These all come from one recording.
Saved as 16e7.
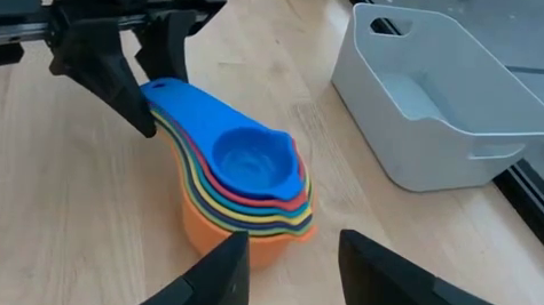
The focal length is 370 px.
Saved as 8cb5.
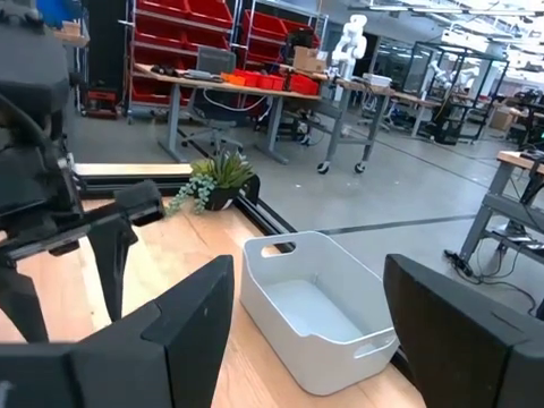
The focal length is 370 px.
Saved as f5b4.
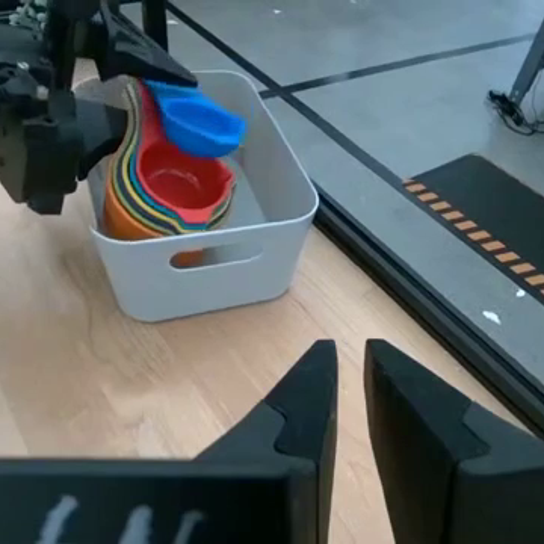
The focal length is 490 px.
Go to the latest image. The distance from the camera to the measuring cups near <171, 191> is 317 millimetres.
